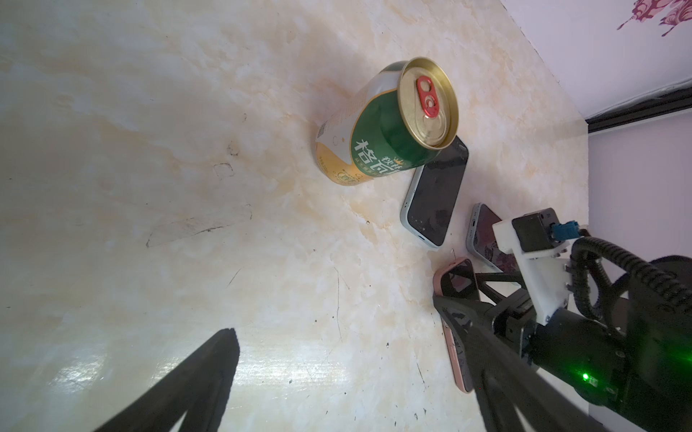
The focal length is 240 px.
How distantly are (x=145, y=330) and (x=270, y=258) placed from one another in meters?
0.088

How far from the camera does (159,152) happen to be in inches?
6.68

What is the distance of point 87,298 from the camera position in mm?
146

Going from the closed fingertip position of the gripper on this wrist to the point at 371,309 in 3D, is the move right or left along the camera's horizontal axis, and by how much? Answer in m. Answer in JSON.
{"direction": "right", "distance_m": 0.023}

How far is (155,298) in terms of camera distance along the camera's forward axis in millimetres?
162

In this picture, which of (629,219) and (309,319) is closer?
(309,319)

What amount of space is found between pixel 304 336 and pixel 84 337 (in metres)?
0.141

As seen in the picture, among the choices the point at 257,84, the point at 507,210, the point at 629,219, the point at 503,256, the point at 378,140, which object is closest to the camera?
the point at 378,140

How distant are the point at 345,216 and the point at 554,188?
0.531 meters

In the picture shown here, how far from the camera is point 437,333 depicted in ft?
0.983

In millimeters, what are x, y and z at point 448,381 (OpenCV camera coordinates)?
(123, 207, 303)

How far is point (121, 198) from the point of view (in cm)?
15.7

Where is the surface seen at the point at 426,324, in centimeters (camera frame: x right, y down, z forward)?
(9.2, 13.4, 29.2)

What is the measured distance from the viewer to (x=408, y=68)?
5.70 inches

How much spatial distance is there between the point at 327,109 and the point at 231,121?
0.301 ft

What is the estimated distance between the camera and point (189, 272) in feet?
0.569

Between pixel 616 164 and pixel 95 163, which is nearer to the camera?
pixel 95 163

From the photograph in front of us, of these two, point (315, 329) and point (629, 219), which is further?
point (629, 219)

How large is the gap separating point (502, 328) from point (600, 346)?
6.5 centimetres

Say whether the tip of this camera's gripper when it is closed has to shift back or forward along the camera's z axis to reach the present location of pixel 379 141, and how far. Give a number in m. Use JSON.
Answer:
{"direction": "forward", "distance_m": 0.058}

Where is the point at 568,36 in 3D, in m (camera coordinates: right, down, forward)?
(0.491, -0.355, 0.543)

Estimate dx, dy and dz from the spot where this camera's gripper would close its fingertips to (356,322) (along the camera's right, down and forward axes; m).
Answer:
(0.008, 0.059, 0.147)

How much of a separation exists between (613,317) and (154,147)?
375 millimetres

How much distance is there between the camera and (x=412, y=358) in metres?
0.275

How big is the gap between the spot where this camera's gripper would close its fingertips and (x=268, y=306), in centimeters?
12.8

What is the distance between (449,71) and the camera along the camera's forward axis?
0.359 metres

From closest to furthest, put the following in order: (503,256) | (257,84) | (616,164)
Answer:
(257,84), (503,256), (616,164)
